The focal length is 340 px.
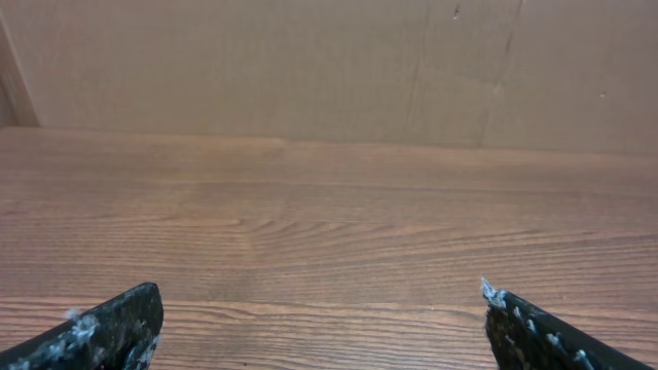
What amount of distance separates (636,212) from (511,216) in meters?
0.191

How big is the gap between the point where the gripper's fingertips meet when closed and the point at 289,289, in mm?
228

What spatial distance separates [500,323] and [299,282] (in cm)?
24.7

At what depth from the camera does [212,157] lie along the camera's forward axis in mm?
535

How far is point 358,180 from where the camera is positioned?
49.5 centimetres

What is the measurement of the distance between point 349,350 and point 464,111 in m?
0.483

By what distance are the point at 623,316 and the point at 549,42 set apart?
43.7 cm

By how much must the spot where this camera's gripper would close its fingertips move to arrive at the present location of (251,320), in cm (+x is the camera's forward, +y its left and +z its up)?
(18.6, 6.5, -8.0)

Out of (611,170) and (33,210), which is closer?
(33,210)

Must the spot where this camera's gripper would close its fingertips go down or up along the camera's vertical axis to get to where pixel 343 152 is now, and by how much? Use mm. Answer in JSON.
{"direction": "up", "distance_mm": 90}

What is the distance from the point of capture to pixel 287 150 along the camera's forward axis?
0.572 metres

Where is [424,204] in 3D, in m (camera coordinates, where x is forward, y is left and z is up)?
(0.449, -0.126, -0.025)

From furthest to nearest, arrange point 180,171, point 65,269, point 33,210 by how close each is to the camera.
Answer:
1. point 180,171
2. point 33,210
3. point 65,269

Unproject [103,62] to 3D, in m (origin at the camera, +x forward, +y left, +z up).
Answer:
(0.546, 0.375, 0.204)

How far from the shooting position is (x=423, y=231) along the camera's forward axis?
39.7cm

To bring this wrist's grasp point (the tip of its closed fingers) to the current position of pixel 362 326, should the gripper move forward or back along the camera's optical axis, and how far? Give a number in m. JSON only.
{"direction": "forward", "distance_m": 0.186}

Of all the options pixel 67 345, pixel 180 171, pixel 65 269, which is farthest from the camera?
pixel 180 171

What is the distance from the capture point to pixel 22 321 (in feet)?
0.883

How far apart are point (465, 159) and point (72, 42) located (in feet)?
2.210

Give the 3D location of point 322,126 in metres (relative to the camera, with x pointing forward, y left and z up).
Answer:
(0.607, 0.014, 0.106)

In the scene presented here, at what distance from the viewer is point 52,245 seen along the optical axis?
345mm

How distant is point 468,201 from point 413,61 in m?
0.254

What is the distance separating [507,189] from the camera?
1.619 feet

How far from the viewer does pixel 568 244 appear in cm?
39.0

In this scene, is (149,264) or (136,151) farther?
(136,151)

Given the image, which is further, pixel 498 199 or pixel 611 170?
pixel 611 170

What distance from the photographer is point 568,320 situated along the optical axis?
296 mm
